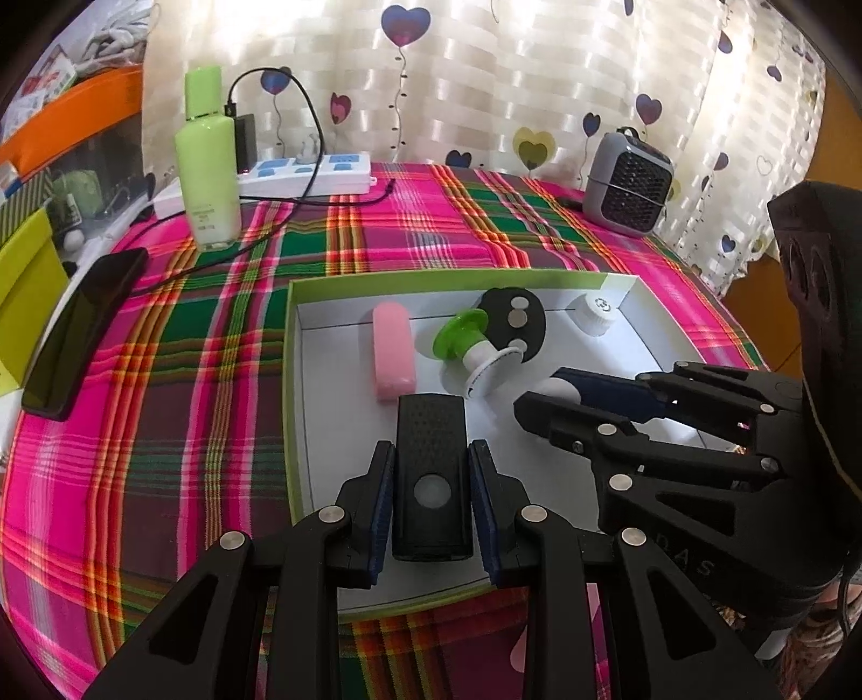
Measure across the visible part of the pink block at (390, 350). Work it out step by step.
True span ≈ 1.8 cm
Opposite edges: (373, 351), (413, 349)
Span in pixels = sqrt((413 - 373)^2 + (351 - 349)^2) = 40 px
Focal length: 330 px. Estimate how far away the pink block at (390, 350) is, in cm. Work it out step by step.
Distance = focal length * true span / span in pixels = 330 * 1.8 / 40 = 14.8 cm
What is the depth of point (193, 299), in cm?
18.0
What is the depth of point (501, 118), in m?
0.39
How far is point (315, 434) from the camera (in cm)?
13.8
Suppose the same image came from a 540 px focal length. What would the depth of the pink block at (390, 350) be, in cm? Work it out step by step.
Distance = focal length * true span / span in pixels = 540 * 1.8 / 40 = 24.3 cm
